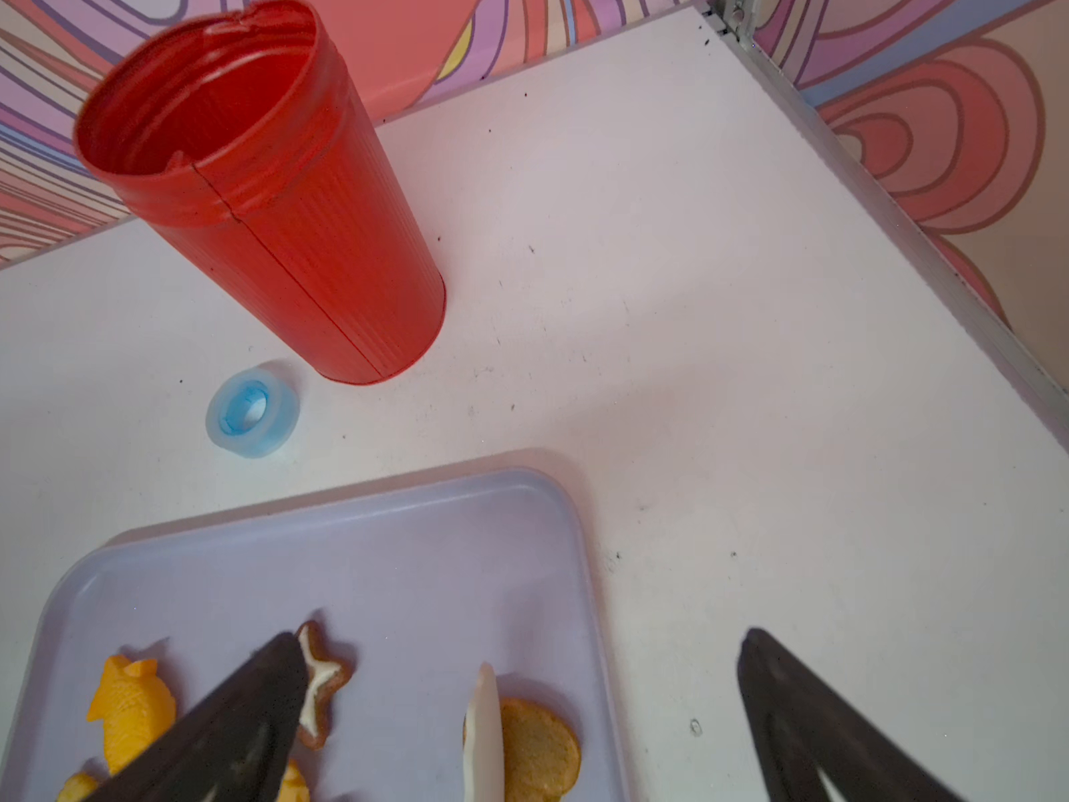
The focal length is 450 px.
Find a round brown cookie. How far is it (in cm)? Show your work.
Location: (542, 750)
Endpoints: (504, 751), (579, 747)
Size in the image = √((579 - 504)² + (751 - 747)²) = 75 px
Real size ≈ 3.3 cm
Depth = focal length · real size / size in the image = 450 · 3.3 / 75 = 19.8 cm
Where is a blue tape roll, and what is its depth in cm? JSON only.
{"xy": [253, 408], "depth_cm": 30.1}
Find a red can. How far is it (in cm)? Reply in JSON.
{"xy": [262, 162], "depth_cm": 17.1}
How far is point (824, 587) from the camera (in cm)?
21.4
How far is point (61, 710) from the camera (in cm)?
24.5
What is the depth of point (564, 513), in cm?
24.5
